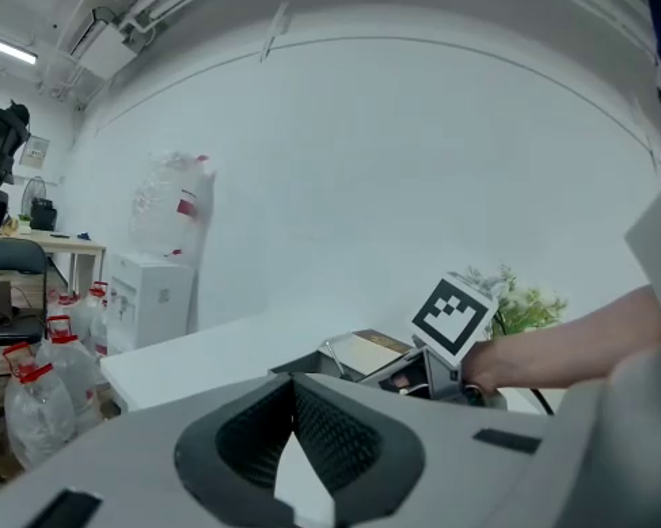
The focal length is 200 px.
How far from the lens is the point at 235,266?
0.82 metres

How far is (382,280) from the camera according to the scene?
702mm

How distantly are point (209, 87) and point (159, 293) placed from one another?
51.74 inches

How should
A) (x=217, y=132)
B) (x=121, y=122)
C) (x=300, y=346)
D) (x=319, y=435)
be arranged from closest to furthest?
(x=319, y=435) < (x=300, y=346) < (x=217, y=132) < (x=121, y=122)

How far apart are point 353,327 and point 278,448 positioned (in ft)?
2.15

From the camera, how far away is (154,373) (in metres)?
0.22

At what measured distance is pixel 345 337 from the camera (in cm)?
44.5

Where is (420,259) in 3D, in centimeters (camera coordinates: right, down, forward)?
(30.1, -1.4, 68.2)

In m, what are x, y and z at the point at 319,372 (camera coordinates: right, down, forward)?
(-0.016, 0.213, 0.373)

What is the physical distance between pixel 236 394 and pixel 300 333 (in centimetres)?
56.5

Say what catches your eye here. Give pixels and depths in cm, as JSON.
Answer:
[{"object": "container", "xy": [315, 361], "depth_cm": 36.4}]

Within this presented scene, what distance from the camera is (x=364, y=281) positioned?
2.338 feet

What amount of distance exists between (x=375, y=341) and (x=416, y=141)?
711mm

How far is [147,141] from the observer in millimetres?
1042

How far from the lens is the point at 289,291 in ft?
2.50

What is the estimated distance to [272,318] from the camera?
0.67 metres

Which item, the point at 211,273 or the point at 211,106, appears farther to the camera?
the point at 211,106

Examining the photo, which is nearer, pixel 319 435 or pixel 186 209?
pixel 319 435
